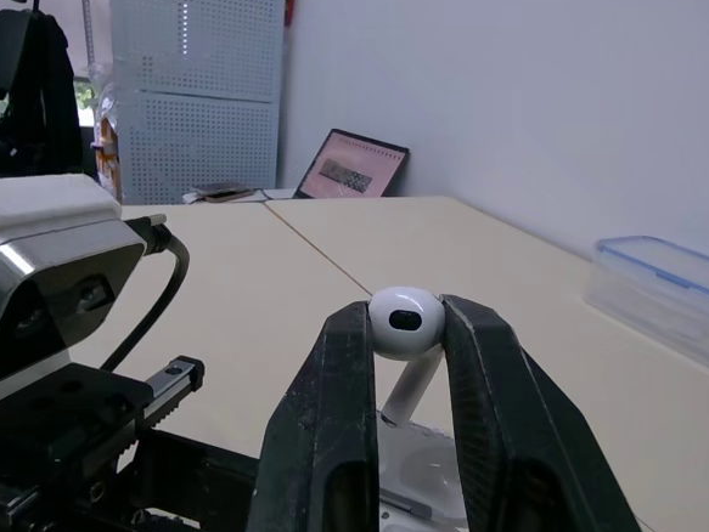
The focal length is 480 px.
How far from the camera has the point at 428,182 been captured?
3.386ft

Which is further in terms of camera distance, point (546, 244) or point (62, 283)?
point (546, 244)

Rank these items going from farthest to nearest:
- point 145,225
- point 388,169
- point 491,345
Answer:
point 388,169, point 145,225, point 491,345

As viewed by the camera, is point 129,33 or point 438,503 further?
point 129,33

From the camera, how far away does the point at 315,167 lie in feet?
4.11

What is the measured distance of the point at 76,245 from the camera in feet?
0.36

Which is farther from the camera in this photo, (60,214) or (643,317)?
(643,317)

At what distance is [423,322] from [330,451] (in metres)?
0.04

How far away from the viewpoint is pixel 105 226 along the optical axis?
0.398 ft

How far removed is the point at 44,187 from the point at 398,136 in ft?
3.36

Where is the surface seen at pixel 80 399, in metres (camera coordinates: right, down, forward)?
(-0.075, 0.036, 0.130)

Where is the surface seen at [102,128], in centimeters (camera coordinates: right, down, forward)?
(-71.0, -38.9, 134.4)

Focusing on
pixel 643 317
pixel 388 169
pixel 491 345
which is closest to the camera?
pixel 491 345

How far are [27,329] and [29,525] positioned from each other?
1.73 inches

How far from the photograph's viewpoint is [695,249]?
0.60 metres

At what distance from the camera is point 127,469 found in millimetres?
145

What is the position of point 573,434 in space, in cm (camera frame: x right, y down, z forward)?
(2.9, 2.3, 6.2)

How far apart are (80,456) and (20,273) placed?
49 millimetres

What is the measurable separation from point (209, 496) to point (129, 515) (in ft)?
0.08

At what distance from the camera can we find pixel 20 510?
10.6 centimetres

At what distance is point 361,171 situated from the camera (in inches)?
43.98

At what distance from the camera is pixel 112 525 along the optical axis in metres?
0.12

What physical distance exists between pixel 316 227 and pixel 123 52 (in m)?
0.87
